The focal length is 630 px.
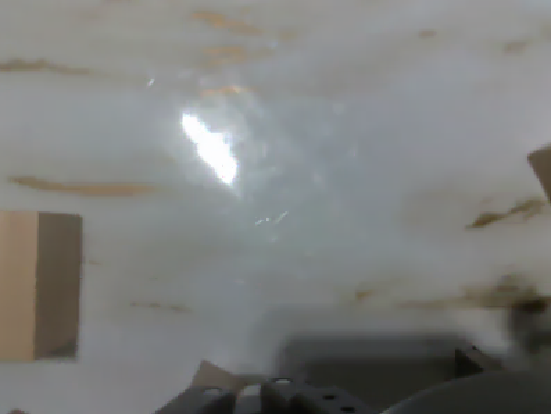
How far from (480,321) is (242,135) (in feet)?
0.50

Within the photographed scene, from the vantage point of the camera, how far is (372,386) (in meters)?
0.31

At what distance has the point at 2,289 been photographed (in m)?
0.25

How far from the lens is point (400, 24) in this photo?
0.32 metres

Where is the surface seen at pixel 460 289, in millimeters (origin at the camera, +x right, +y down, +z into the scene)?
(93, 42, 316)

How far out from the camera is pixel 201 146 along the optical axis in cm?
31.5

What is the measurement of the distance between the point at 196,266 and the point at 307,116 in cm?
9.4

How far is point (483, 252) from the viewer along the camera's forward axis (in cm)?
31.7

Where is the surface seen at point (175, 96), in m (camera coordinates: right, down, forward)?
(-0.050, -0.055, 0.316)

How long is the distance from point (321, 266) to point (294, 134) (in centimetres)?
6.8

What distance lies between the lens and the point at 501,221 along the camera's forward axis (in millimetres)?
318

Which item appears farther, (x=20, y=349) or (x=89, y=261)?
(x=89, y=261)

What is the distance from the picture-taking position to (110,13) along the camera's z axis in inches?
12.48

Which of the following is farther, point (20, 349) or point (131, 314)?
point (131, 314)

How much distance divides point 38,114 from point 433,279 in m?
0.21

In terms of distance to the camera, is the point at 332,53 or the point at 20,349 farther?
the point at 332,53

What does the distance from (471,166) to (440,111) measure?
0.103 ft

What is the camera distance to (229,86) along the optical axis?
317 mm

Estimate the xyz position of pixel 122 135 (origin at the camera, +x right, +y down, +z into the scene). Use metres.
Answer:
(-0.076, -0.036, 0.314)

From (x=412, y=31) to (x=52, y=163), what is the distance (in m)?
0.19

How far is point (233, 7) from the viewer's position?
31.9 centimetres
